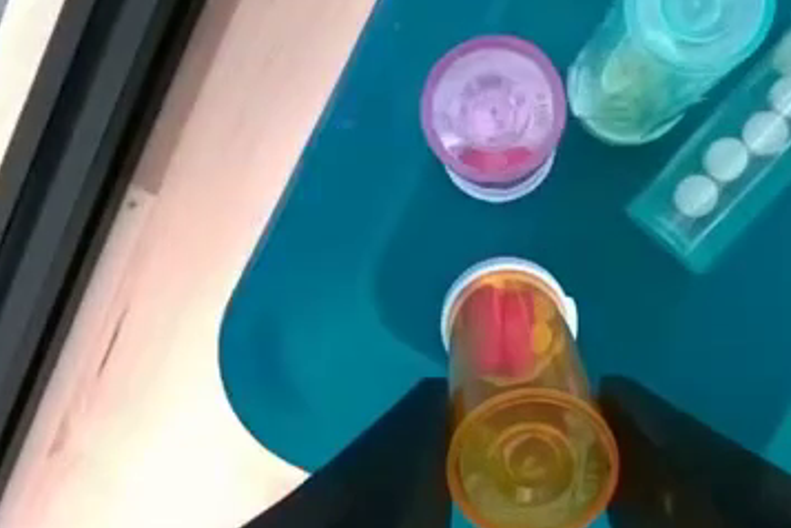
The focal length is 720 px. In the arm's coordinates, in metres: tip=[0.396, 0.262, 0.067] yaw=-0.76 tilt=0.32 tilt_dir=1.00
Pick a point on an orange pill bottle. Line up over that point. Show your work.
Orange pill bottle: pixel (524, 413)
Going straight down, the gripper lands at: (534, 413)
Offset right in the picture ≈ -0.003 m
Offset up in the picture ≈ 0.004 m
Picture right, in the arm's axes = (cos(yaw), sin(yaw)) = (cos(-0.76), sin(-0.76)) = (0.725, -0.689)
Picture up, in the arm's axes = (-sin(yaw), cos(yaw)) = (0.689, 0.725)
Move = offset right · picture right + offset up · picture up = -0.003 · (0.725, -0.689) + 0.004 · (0.689, 0.725) = (0.001, 0.005) m
Target = tip + move = (0.396, 0.262) + (0.001, 0.005) = (0.397, 0.267) m
Length of the move = √(0.001² + 0.005²) = 0.005 m
Already lined up (within 0.02 m)? 0.005 < 0.02, so yes
